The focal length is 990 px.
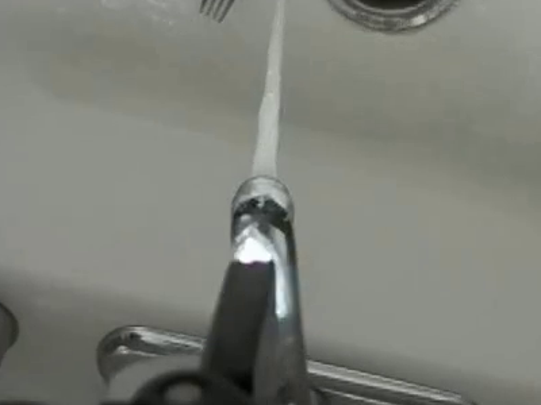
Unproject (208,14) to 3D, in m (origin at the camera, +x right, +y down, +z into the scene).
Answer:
(-0.044, -0.138, 0.725)

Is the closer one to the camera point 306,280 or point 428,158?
point 306,280

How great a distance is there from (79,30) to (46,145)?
94 millimetres

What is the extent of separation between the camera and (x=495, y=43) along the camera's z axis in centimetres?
72.2

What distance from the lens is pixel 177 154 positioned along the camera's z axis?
0.724m

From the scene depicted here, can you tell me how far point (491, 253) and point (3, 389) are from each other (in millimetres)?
350

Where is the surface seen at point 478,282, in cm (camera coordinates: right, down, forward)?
(14.6, 5.7, 68.9)

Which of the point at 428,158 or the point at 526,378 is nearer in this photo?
the point at 526,378

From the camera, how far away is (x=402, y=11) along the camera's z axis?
71.8 cm

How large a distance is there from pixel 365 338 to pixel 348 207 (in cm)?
11.9

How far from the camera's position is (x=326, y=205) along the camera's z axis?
72.2cm

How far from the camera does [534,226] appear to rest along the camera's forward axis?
2.458 feet

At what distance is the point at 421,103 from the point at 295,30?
0.111 m

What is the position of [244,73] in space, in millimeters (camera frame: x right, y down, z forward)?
(-19, -98, 750)

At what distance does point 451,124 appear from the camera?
0.754m

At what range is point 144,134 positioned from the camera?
733 mm

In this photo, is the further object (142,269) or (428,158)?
(428,158)

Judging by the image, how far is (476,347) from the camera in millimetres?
645

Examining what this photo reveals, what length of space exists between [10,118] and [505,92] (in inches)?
14.20

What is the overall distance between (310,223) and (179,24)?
0.175 metres

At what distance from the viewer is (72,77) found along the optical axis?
29.24 inches
